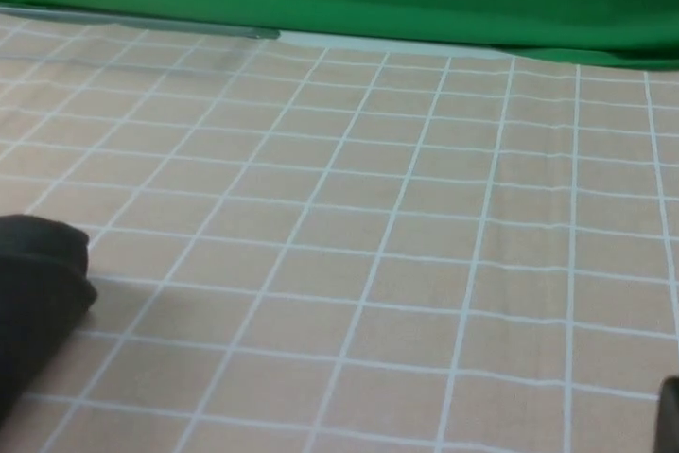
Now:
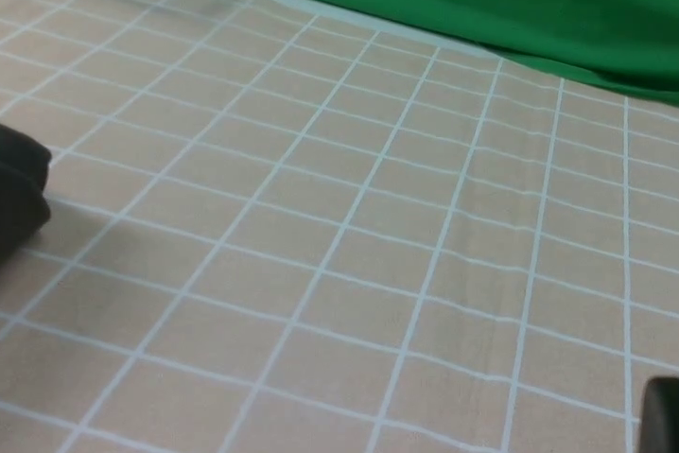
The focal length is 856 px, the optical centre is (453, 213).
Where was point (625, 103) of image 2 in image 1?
[645, 78]
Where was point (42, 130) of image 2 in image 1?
[79, 212]
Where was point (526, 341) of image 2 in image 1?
[574, 340]
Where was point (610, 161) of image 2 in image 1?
[637, 141]
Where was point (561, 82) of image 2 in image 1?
[577, 69]
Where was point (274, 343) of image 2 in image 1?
[326, 384]
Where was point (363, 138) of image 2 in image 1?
[387, 163]
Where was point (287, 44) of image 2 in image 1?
[301, 83]
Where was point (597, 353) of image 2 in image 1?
[648, 340]
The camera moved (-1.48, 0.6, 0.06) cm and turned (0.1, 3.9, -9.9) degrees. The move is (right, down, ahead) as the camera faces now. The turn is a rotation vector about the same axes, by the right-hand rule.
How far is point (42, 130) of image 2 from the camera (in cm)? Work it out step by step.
In image 1: (79, 212)
Lens distortion: small
Without the rotation = (79, 212) rotated by (-0.1, -3.9, 9.9) degrees = (14, 142)
Disparity in x = 14 - 42 = -28 px
Pixels from centre = 14 - 453 = -439 px
Depth = (focal length * move right - pixels from centre * move ahead) / disparity = (856 * (-1.48) - (-439) * 0.06) / (-28) = (-1266.88 - (-26.34)) / (-28) = -1240.54 / (-28) = 44.3 cm
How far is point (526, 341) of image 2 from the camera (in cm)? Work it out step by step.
In image 1: (574, 340)
Lens distortion: small
Without the rotation = (574, 340) rotated by (-0.1, -3.9, 9.9) degrees = (492, 355)
Disparity in x = 492 - 526 = -34 px
Pixels from centre = 492 - 453 = 39 px
Depth = (focal length * move right - pixels from centre * move ahead) / disparity = (856 * (-1.48) - 39 * 0.06) / (-34) = (-1266.88 - 2.34) / (-34) = -1269.22 / (-34) = 37.3 cm
